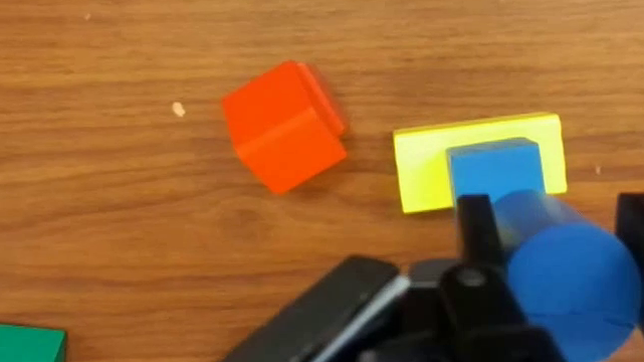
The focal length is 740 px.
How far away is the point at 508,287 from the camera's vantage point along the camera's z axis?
0.12 meters

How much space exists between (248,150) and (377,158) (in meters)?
0.07

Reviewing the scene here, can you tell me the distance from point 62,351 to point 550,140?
8.38 inches

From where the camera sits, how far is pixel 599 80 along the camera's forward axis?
0.941 ft

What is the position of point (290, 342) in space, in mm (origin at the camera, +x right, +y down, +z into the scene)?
(-4, 24, 110)

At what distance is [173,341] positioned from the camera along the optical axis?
32.2 cm

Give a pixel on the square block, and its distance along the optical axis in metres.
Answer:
(496, 167), 0.239 metres

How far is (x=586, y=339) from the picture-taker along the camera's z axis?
0.482 ft

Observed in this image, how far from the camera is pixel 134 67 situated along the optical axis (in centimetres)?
30.9

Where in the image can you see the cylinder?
[573,289]

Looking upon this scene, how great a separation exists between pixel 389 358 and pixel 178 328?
0.23m

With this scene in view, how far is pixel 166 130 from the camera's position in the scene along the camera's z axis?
311 mm

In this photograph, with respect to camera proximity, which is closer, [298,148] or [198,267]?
[298,148]

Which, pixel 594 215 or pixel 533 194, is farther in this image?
pixel 594 215

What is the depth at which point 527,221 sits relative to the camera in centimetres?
15.9

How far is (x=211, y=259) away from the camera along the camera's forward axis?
1.035 ft

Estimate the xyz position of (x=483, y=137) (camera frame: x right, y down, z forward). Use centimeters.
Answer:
(5.9, -1.6, 26.5)

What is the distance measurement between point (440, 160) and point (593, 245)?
0.12 metres
